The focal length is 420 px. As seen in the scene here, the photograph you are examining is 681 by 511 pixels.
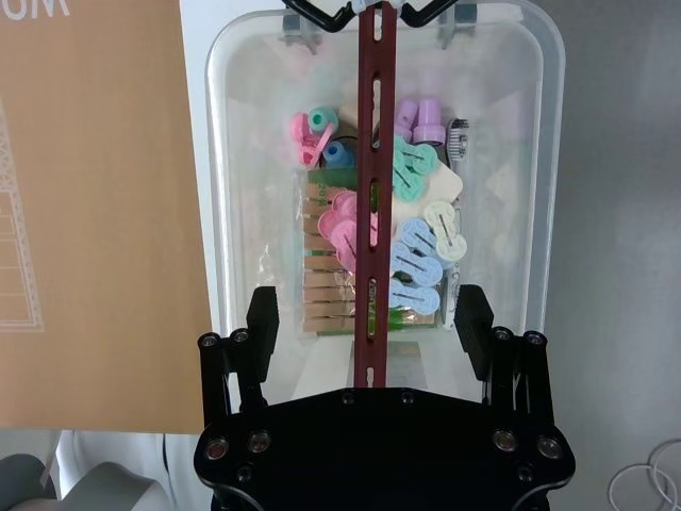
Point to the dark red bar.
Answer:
[375, 128]

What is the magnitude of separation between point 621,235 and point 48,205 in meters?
0.608

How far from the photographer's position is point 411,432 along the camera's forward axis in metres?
0.112

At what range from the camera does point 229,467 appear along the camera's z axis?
0.104 meters

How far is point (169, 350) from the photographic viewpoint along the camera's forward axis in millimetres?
490

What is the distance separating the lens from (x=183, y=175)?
446 millimetres

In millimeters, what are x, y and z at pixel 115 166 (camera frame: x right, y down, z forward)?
(-242, -97, 451)

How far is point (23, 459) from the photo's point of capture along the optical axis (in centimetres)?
59.8

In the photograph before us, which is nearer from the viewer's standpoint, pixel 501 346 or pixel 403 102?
pixel 501 346

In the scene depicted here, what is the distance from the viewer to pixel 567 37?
14.13 inches

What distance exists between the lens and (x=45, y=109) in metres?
0.446

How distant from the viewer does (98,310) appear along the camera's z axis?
488mm

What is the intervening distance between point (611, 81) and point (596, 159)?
0.067 metres

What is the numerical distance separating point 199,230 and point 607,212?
41.4cm

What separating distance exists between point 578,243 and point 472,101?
17.5 centimetres

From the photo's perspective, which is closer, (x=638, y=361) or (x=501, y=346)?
(x=501, y=346)

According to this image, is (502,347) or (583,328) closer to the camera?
(502,347)

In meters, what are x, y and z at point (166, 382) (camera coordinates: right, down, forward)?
(-0.206, 0.152, 0.499)
